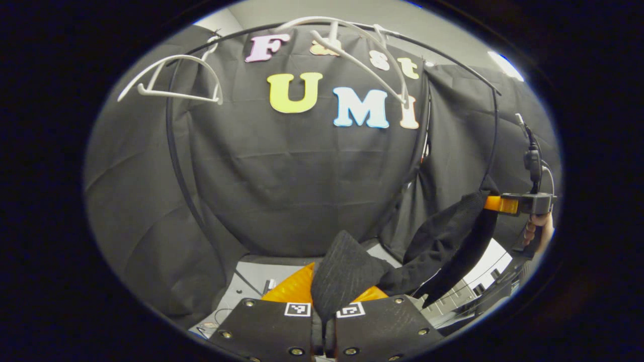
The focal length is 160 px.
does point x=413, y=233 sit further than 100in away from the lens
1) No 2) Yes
1
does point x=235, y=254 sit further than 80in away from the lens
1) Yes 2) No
2
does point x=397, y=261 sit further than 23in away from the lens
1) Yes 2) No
1
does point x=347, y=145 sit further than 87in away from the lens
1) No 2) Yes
1
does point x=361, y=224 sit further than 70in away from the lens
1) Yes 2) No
2
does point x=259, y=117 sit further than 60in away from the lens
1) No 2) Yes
1
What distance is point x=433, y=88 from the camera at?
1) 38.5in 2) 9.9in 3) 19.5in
1
